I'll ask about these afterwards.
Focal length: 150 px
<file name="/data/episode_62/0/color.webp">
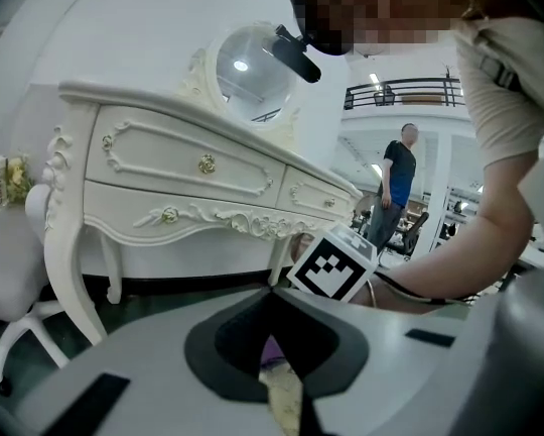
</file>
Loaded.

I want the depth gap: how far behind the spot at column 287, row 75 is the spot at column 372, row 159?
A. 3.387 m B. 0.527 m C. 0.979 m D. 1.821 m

A

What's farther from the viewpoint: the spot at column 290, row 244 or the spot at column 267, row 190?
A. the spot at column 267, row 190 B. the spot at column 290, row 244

B

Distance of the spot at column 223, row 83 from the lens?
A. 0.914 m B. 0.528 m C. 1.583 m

B

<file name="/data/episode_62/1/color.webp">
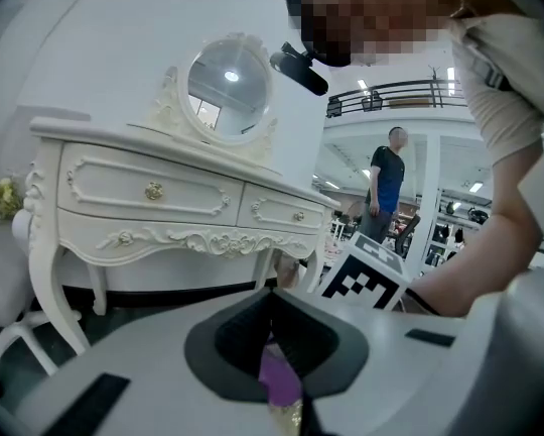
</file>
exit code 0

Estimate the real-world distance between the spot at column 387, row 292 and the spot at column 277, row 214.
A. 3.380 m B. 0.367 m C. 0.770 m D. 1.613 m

B

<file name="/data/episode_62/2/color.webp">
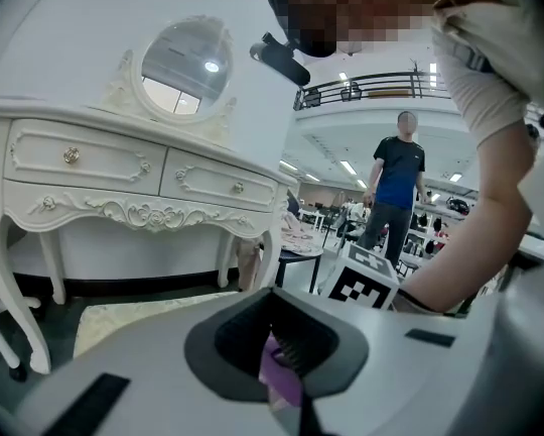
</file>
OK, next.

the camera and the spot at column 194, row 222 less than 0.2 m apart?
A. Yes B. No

B

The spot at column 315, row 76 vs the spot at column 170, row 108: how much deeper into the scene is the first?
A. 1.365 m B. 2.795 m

B

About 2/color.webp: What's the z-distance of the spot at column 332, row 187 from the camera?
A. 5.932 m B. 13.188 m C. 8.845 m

A

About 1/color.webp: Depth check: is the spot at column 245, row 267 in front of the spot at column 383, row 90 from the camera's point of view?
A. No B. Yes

B

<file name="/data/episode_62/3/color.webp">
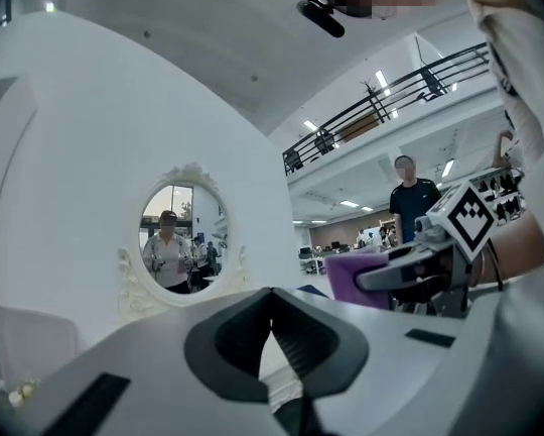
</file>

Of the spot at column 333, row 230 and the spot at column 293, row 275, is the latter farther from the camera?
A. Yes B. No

B

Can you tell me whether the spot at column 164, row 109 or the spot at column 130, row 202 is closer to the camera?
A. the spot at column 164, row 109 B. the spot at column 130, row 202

B

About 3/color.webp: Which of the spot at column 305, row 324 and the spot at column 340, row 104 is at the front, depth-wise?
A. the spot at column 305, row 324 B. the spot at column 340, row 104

A

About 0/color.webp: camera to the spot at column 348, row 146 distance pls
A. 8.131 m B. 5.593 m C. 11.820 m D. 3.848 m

D

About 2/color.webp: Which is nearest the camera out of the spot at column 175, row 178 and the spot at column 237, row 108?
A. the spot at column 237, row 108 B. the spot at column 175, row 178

B

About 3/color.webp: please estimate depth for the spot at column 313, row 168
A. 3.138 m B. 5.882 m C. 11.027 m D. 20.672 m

A

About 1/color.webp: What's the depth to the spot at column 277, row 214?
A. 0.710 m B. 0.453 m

B

